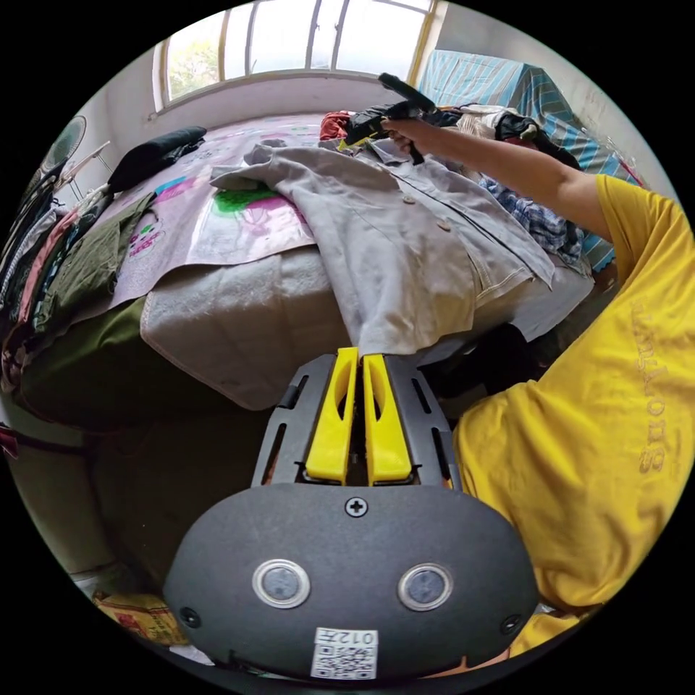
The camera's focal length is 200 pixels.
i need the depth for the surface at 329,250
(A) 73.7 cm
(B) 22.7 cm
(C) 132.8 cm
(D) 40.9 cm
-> B
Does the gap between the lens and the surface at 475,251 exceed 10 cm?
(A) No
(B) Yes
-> B
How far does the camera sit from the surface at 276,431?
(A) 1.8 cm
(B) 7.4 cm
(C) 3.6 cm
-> B
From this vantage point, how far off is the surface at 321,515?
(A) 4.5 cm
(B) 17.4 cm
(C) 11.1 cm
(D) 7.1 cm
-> A
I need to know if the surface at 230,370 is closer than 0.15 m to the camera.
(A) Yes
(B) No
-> B
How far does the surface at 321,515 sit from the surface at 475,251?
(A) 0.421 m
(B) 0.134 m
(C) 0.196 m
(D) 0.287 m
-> A
